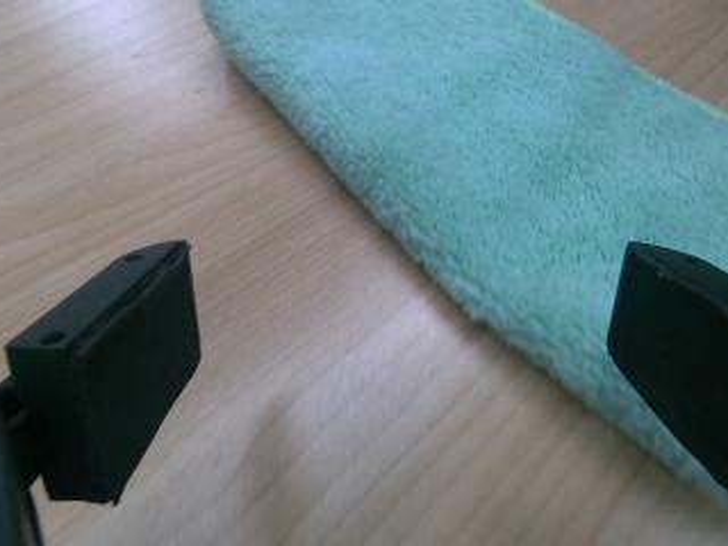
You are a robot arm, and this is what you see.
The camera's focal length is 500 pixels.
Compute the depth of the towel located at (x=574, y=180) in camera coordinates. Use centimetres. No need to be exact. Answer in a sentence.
The towel located at (x=574, y=180) lies at roughly 16 cm from the camera.
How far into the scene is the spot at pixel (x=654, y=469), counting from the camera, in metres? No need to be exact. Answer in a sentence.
Seen from the camera, the spot at pixel (x=654, y=469) lies at a depth of 0.12 m.
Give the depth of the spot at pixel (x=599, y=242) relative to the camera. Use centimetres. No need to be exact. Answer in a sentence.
The spot at pixel (x=599, y=242) sits 15 cm from the camera.
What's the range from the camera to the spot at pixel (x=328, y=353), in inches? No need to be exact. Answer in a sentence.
From where the picture was taken, the spot at pixel (x=328, y=353) is about 6 in away.
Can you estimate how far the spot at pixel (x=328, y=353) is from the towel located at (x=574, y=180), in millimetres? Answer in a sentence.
In the real scene, the towel located at (x=574, y=180) and the spot at pixel (x=328, y=353) are separated by 98 mm, point to point.
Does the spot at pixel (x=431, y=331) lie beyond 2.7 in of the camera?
yes
